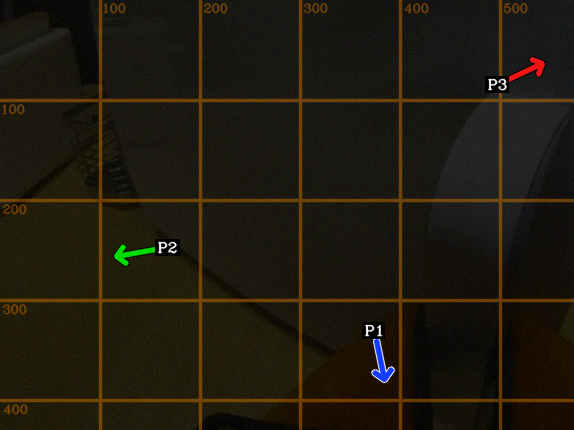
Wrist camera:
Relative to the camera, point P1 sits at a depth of 11 cm.
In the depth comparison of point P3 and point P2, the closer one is point P3.
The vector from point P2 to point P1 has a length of 34 cm.
